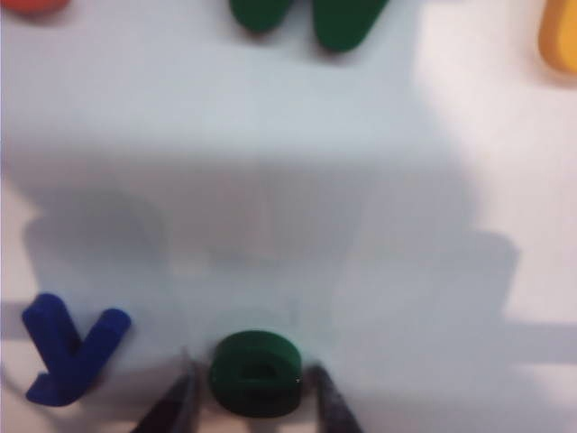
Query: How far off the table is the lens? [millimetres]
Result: 73 mm
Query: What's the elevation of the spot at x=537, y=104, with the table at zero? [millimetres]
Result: 0 mm
